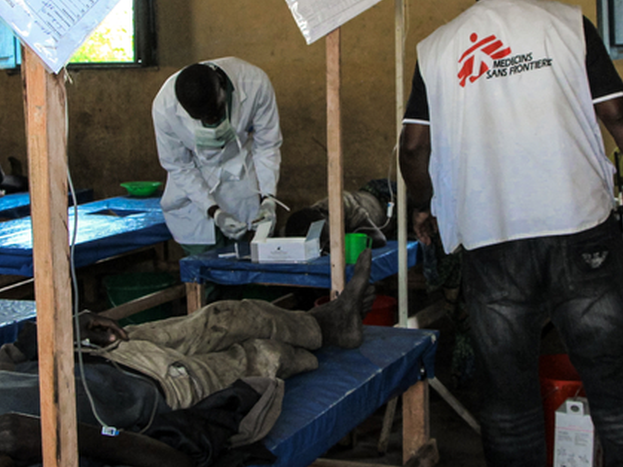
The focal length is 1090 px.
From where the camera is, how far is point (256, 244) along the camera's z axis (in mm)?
3605

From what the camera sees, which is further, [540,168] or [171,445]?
[540,168]

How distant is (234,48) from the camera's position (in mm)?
5673

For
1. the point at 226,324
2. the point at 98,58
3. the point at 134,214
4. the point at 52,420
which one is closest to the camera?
the point at 52,420

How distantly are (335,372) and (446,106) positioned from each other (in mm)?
739

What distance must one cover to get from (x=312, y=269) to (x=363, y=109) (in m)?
2.06

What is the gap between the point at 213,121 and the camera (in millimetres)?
3928

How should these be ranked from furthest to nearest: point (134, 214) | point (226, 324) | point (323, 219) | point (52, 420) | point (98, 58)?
point (98, 58) > point (134, 214) > point (323, 219) > point (226, 324) > point (52, 420)

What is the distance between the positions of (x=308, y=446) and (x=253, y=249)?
1.33m

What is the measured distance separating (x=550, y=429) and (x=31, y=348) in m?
1.60

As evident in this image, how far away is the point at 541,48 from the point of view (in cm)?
267

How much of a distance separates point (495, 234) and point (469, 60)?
45 cm

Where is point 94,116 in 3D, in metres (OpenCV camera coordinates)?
(-1.22, -0.65, 6.04)

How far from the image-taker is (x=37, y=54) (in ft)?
4.64

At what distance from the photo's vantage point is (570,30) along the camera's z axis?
268cm

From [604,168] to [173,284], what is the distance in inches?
79.6

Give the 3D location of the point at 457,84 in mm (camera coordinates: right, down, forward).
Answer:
(375, -385, 2775)

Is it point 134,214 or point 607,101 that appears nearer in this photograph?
point 607,101

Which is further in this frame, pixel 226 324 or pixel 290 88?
pixel 290 88

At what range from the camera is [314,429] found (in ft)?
7.88

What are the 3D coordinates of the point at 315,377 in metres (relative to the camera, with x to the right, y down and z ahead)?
(0.01, 0.35, 2.72)

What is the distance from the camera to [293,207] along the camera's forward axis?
573cm

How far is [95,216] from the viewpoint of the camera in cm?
492
